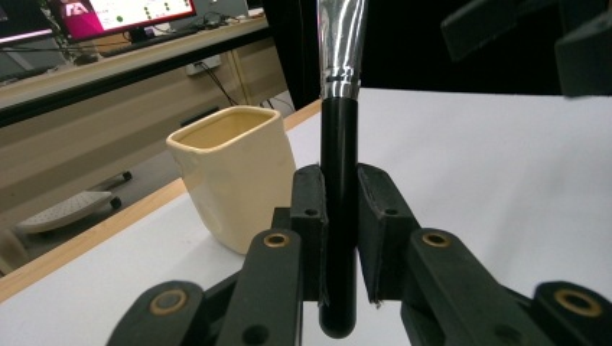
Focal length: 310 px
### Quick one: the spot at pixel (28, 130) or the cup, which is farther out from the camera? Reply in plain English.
Probably the spot at pixel (28, 130).

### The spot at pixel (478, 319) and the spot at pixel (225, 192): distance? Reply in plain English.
About 20.9 cm apart.

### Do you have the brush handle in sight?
Yes.

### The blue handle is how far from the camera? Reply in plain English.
I can't answer that: there isn't a blue handle in the photo.

